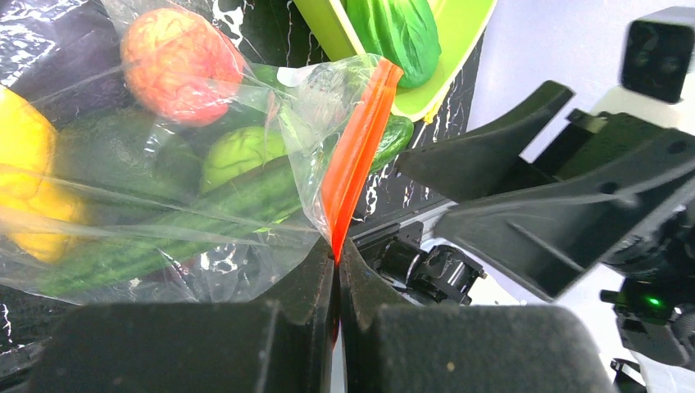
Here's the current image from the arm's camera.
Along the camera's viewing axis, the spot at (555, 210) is 177 mm out.
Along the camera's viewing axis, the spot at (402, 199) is 582 mm out.
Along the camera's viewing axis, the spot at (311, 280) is 94 mm out.
